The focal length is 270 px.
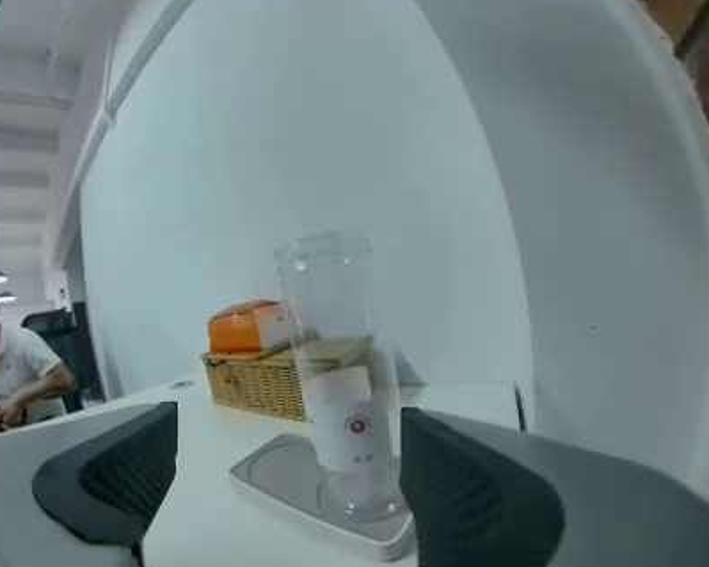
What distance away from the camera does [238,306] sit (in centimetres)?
48.3

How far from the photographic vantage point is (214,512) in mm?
188

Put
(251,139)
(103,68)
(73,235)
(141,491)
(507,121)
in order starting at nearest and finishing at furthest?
(141,491) → (507,121) → (251,139) → (103,68) → (73,235)

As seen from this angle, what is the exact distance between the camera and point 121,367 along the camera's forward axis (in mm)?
1079

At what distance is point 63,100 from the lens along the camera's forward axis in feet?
4.425

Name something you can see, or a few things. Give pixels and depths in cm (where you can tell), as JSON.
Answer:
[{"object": "cup", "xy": [340, 361]}, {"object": "tray", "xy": [285, 482], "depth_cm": 23.2}]

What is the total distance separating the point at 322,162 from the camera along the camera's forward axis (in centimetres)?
46.4

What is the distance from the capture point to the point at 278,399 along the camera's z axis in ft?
1.267

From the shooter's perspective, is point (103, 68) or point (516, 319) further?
point (103, 68)

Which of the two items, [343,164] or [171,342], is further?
[171,342]

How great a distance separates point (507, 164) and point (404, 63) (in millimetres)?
303

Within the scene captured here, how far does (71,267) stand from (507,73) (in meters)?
4.694

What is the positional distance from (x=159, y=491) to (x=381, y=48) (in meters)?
0.587

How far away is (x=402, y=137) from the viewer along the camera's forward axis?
0.399 m

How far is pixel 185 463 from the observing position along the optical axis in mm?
269

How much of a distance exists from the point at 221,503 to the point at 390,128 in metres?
0.544

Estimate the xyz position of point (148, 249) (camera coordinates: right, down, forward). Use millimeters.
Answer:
(-750, -121, 793)

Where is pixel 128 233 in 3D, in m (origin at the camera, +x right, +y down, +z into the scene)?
(-0.956, -0.212, 0.878)
